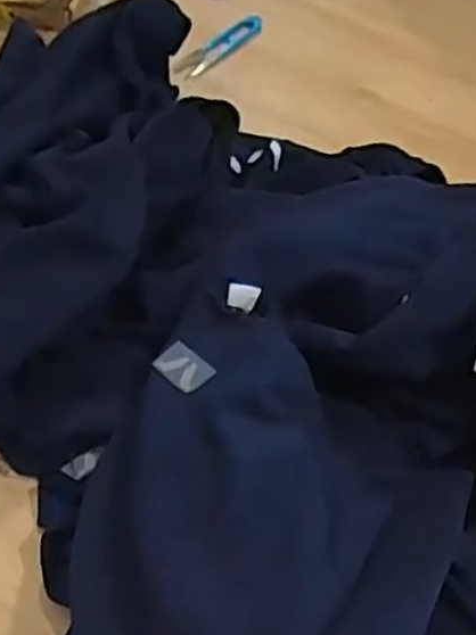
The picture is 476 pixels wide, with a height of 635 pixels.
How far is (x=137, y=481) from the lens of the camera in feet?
1.693

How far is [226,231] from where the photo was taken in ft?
2.113

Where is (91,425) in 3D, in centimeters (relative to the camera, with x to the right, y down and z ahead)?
(-11.6, 8.5, 61.0)

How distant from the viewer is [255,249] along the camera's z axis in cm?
62.9

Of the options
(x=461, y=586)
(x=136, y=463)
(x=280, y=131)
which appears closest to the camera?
(x=461, y=586)

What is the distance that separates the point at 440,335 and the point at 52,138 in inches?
13.66

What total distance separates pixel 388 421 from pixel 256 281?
0.143 metres

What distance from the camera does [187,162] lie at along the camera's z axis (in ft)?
2.245

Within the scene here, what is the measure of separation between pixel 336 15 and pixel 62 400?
22.58 inches

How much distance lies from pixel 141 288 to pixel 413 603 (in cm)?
32.4

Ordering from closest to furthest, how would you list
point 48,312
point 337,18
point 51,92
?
point 48,312
point 51,92
point 337,18

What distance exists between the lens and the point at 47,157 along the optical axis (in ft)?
2.094

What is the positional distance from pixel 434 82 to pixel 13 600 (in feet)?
2.234

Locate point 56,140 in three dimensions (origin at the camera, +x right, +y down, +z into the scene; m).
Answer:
(-0.151, -0.145, 0.665)

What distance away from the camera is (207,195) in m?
0.674

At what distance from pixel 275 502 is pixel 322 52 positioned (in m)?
0.597

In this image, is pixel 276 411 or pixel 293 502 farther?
pixel 276 411

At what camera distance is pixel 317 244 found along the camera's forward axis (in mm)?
625

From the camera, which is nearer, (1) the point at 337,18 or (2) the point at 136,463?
(2) the point at 136,463

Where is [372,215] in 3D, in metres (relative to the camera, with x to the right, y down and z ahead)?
(0.103, -0.076, 0.638)

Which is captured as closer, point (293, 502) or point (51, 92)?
point (293, 502)

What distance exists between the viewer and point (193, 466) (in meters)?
0.508

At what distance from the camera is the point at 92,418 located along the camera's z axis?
612mm
